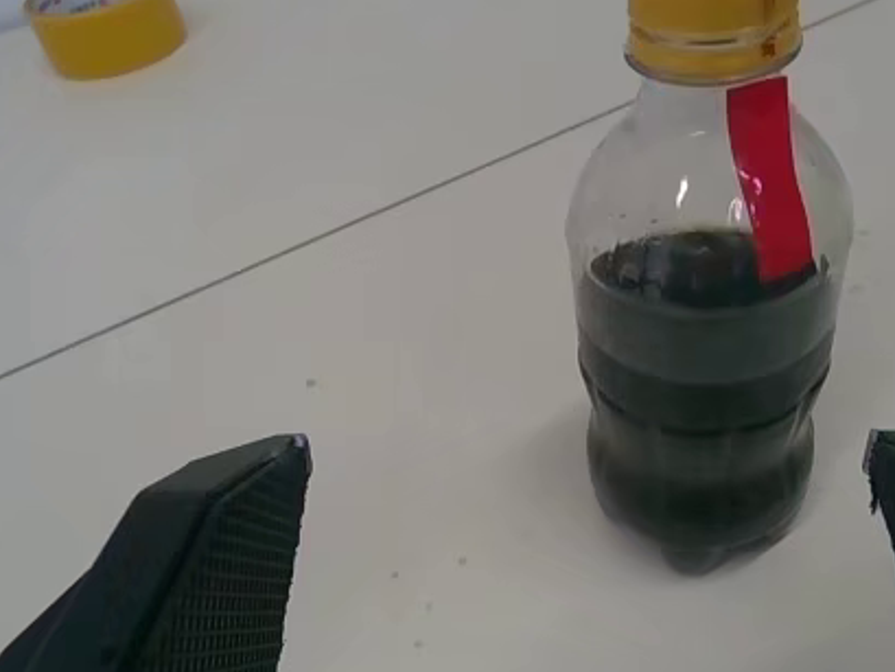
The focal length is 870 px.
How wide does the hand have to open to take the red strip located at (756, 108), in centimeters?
About 1.0 centimeters, judging by the image.
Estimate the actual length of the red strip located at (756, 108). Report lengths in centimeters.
around 3.6 centimeters
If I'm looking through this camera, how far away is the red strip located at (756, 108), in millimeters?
It's 147 millimeters away.
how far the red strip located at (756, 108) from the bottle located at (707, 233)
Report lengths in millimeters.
Roughly 24 millimeters.
